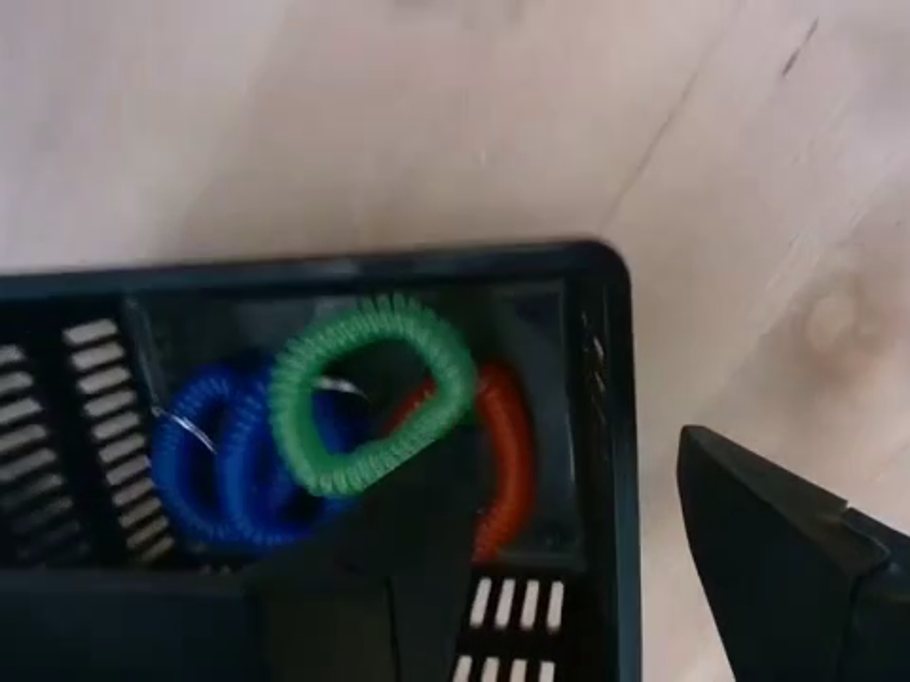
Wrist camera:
Robot, how far are your fingertips from the black basket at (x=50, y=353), in m?
about 0.142 m
